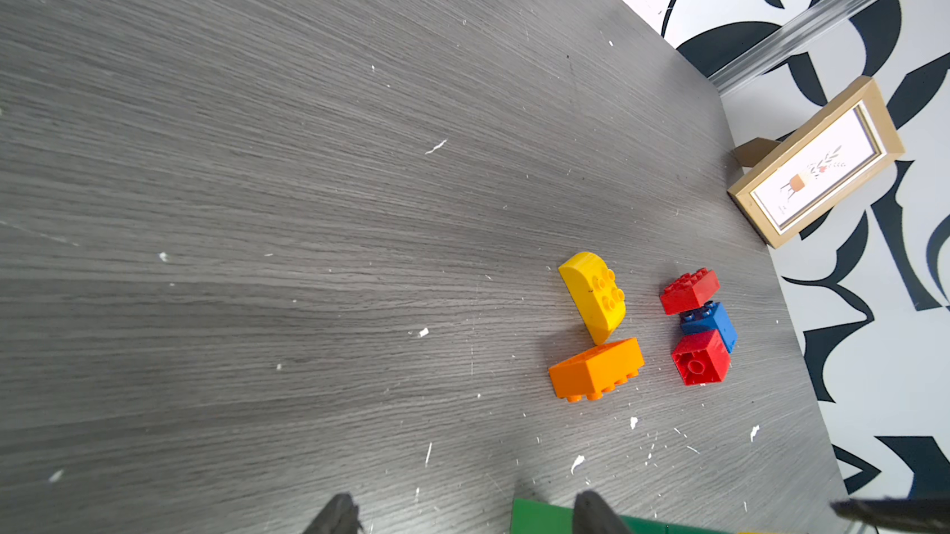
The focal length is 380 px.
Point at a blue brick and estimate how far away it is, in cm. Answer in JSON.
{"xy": [705, 319], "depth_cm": 36.1}
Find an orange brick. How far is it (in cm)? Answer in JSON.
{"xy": [597, 370], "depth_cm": 22.9}
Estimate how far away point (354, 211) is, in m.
0.197
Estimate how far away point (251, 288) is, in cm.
15.9
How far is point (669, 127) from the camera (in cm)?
50.8
